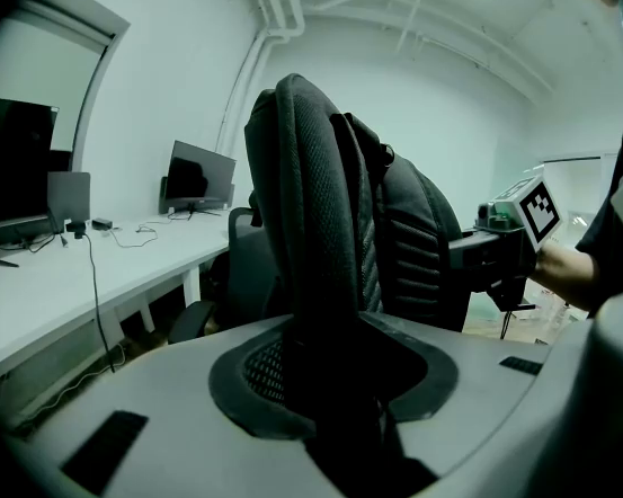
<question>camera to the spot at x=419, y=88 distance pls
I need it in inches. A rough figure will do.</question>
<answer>52 inches</answer>
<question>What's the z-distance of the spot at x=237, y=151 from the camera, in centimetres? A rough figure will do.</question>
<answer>170 centimetres</answer>
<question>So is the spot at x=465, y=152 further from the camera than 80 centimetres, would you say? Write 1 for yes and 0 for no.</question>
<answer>1</answer>
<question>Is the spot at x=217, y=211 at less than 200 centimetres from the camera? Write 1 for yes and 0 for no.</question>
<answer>1</answer>
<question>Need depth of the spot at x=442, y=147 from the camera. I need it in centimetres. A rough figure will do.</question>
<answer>151 centimetres</answer>
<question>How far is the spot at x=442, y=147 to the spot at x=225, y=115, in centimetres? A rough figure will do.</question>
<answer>251 centimetres</answer>
